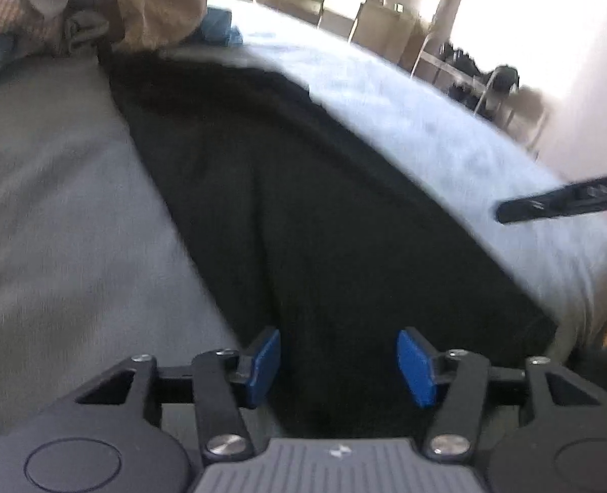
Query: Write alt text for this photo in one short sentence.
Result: A gripper with blue-tipped fingers faces a black cloth item spread on a grey and pale blue surface, with more fabric piled at the far end.
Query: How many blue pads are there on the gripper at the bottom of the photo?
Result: There are two blue pads.
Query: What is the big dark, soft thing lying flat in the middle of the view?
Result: A black piece of clothing or cloth
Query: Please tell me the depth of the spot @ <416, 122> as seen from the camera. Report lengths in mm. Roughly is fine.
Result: Roughly 530 mm.
